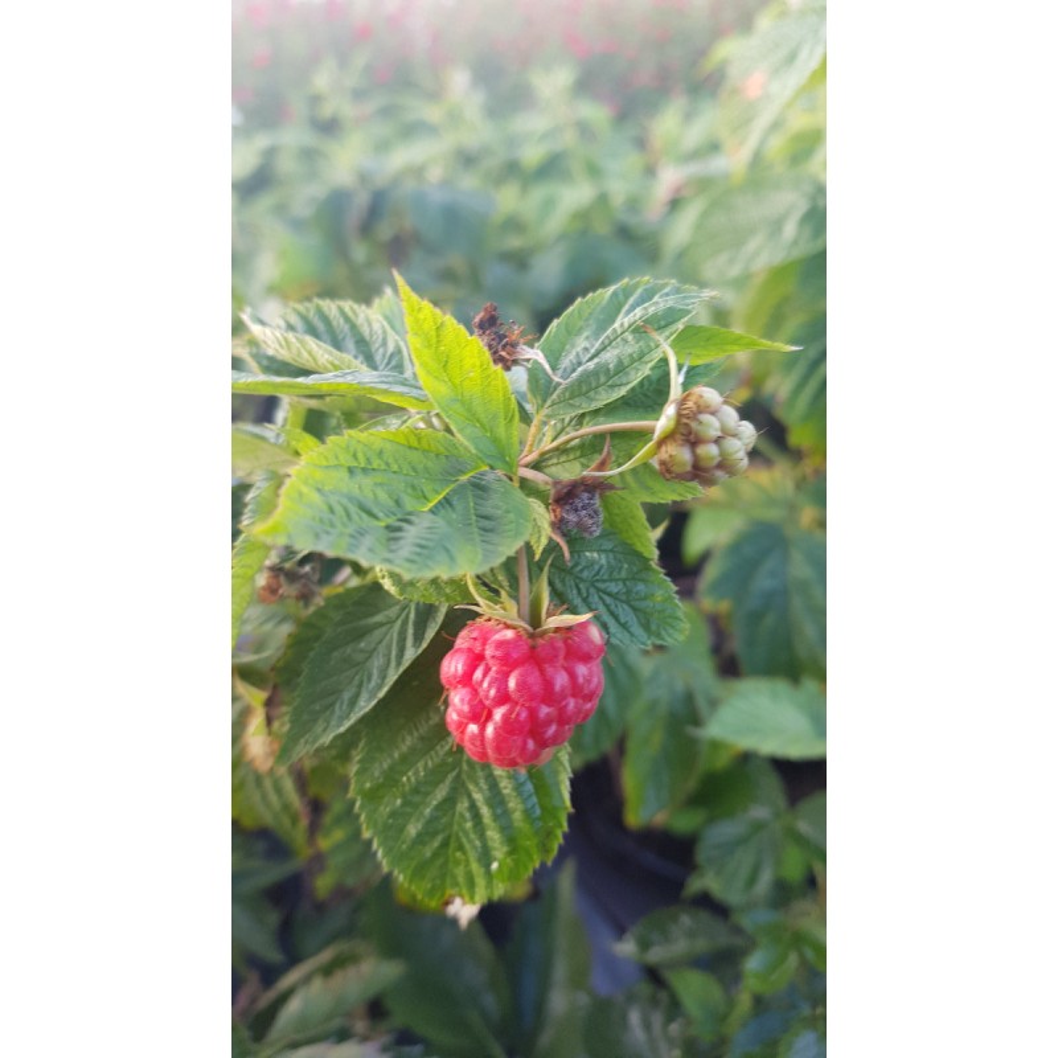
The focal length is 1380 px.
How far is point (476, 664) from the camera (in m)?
0.18
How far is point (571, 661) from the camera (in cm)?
18.3
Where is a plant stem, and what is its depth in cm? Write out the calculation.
Pixel: (589, 433)
Edge pixels: (519, 460), (655, 419)
Apparent span = sqrt((655 - 519)^2 + (460 - 419)^2) = 142 px
Actual span ≈ 1.9 cm
Depth = focal length * actual span / apparent span = 1380 * 1.9 / 142 = 18.5 cm
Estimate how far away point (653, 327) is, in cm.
19.0
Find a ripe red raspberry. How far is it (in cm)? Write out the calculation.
Pixel: (520, 689)
Edge pixels: (446, 722), (605, 651)
Apparent span = sqrt((605 - 446)^2 + (722 - 651)^2) = 174 px
Actual span ≈ 2.3 cm
Depth = focal length * actual span / apparent span = 1380 * 2.3 / 174 = 18.2 cm
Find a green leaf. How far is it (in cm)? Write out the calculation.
Pixel: (402, 504)
Edge pixels: (283, 493), (529, 517)
Apparent span = sqrt((529 - 283)^2 + (517 - 493)^2) = 247 px
Actual span ≈ 3.0 cm
Depth = focal length * actual span / apparent span = 1380 * 3.0 / 247 = 16.8 cm
